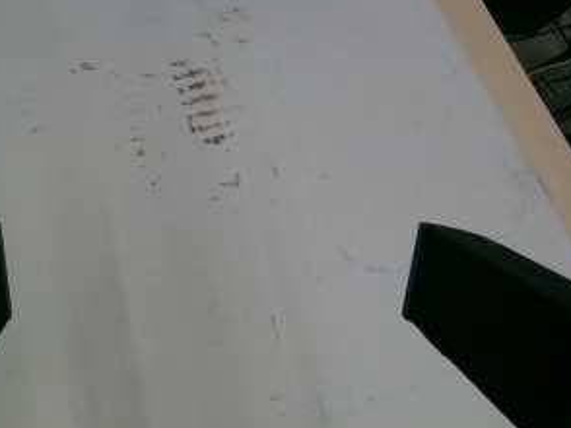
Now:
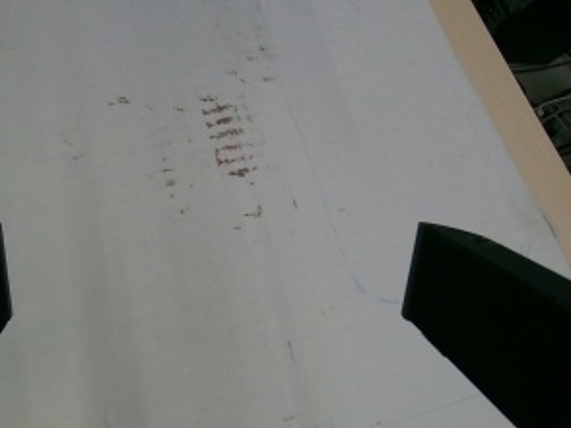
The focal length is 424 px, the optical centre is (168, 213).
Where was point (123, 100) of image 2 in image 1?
[86, 66]
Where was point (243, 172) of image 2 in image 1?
[219, 139]
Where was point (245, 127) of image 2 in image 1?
[220, 92]
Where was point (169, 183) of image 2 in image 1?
[139, 153]
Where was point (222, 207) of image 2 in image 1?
[197, 177]
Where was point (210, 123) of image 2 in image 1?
[182, 89]
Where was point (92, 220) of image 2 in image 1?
[55, 196]
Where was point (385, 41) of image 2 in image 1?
out of view
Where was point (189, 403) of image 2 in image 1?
[166, 387]
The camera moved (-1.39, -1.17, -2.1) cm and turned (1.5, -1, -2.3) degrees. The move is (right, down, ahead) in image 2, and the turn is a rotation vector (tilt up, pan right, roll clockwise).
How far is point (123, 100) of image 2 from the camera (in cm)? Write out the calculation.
In image 1: (86, 66)
Lens distortion: small
Corrected for the turn = (86, 66) rotated by (-1.5, 1, 2.3) degrees = (100, 76)
Shift in y = 76 - 100 = -24 px
Pixels from centre = 76 - 213 = -137 px
Depth = (focal length * move down - pixels from centre * move ahead) / shift = (424 * (-1.17) - (-137) * (-2.1)) / (-24) = (-496.08 - 287.7) / (-24) = -783.78 / (-24) = 32.7 cm
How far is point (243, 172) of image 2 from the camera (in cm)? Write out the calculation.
In image 1: (219, 139)
Lens distortion: small
Corrected for the turn = (219, 139) rotated by (-1.5, 1, 2.3) degrees = (229, 152)
Shift in y = 152 - 172 = -20 px
Pixels from centre = 152 - 213 = -61 px
Depth = (focal length * move down - pixels from centre * move ahead) / shift = (424 * (-1.17) - (-61) * (-2.1)) / (-20) = (-496.08 - 128.1) / (-20) = -624.18 / (-20) = 31.2 cm
